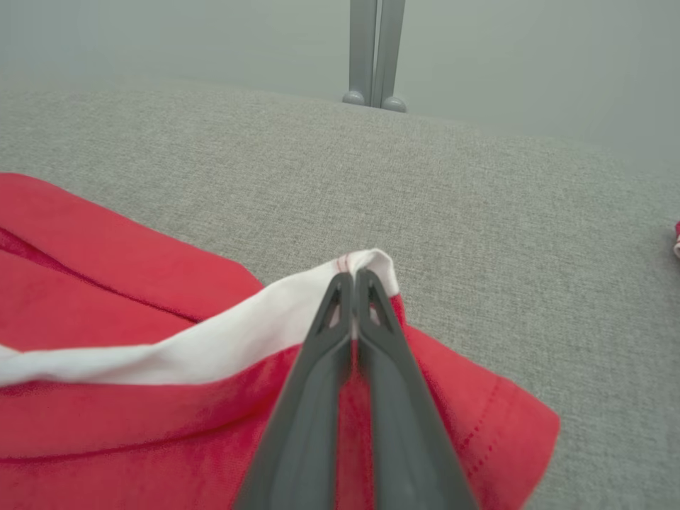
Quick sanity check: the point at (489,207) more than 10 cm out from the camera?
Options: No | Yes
Yes
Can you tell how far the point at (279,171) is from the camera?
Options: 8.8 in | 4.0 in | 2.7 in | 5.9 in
8.8 in
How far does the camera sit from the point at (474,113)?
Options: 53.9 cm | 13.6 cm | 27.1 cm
53.9 cm
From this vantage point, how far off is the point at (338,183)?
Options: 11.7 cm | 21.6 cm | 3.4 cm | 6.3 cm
21.6 cm
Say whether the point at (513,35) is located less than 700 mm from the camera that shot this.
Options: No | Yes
Yes
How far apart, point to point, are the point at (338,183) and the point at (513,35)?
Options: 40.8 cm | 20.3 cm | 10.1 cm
40.8 cm
